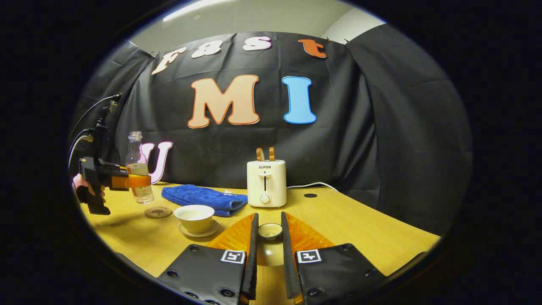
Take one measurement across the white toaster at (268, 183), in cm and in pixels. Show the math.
Actual span ~ 12.7 cm
Endpoints: (247, 184), (286, 183)
Span in pixels = sqrt((286 - 247)**2 + (184 - 183)**2) = 39 px
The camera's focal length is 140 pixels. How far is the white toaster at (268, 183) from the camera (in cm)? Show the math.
Depth = focal length * actual span / span in pixels = 140 * 12.7 / 39 = 45.6 cm
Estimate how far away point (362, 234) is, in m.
0.190
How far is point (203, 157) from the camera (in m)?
0.683
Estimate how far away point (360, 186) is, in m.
0.603
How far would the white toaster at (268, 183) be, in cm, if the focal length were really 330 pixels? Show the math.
Depth = focal length * actual span / span in pixels = 330 * 12.7 / 39 = 107.5 cm
